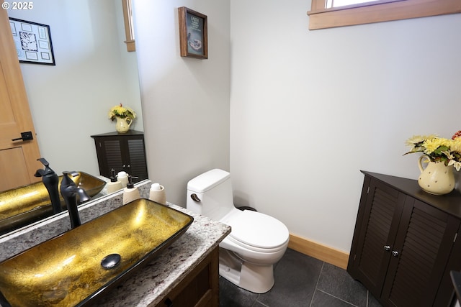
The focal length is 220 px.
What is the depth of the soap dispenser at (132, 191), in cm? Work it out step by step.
Edges: (128, 175), (128, 202)
Actual size ~ 14.1 cm
Size in the image = 202 - 175 = 27 px
Depth = focal length * actual size / size in the image = 220 * 14.1 / 27 = 114.9 cm
